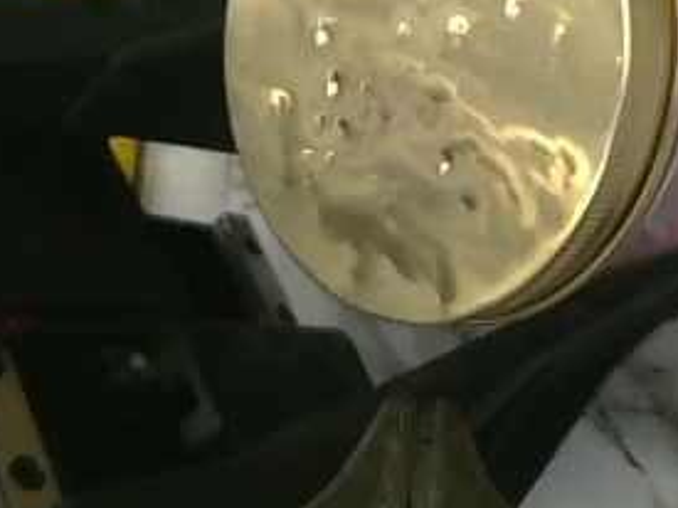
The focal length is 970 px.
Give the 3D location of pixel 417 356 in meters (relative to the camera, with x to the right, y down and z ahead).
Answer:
(0.020, 0.025, 0.239)

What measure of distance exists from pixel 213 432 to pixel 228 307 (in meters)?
0.05

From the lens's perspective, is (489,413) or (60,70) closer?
(489,413)

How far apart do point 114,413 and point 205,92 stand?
65 mm

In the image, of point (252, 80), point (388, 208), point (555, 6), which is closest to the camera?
point (555, 6)

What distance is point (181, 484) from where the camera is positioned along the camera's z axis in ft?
0.46

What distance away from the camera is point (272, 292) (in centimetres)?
23.2

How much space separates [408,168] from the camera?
148 millimetres

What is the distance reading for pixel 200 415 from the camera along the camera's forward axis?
182 millimetres

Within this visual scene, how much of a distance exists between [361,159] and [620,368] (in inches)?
3.16

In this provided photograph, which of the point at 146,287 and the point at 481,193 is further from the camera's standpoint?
the point at 146,287

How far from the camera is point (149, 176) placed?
12.29 inches

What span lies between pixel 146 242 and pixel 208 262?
3.9cm

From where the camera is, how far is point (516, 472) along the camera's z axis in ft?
0.64

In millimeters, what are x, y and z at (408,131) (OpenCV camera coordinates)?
(11, -18, 148)

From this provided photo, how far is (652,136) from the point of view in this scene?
12.5cm

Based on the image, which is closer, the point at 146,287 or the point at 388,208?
the point at 388,208

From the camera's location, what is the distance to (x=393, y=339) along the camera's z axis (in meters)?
0.24

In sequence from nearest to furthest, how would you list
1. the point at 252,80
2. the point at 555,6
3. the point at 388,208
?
the point at 555,6
the point at 388,208
the point at 252,80

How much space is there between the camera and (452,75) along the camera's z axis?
0.14m

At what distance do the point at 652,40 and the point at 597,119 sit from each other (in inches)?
0.47

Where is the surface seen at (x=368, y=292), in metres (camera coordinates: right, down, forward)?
(0.005, 0.006, 0.157)
